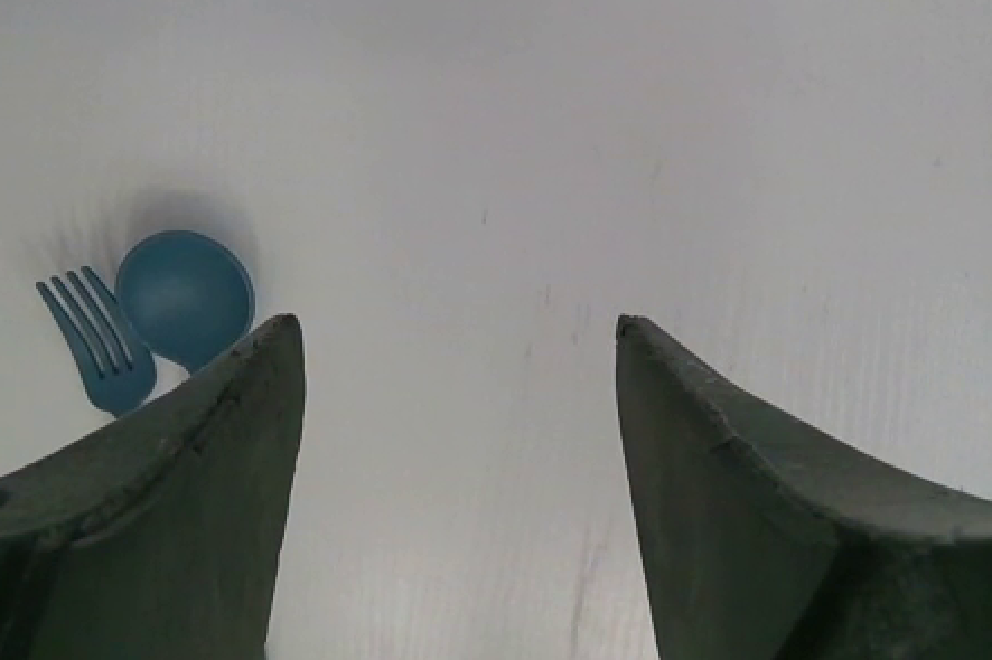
How far to the side of the end effector does the blue fork at (113, 359) lie in cm? Just the number. Count right as positive.
-11.0
I'm aiming for the blue spoon at (182, 287): left or right from here?
left
How far ahead, along the approach direction, is the blue spoon at (182, 287) from the gripper fingers in cm? Just the number.
7.5
what is distance of the blue fork at (113, 359) to the camera
Give it in cm. Just the number.
27.5
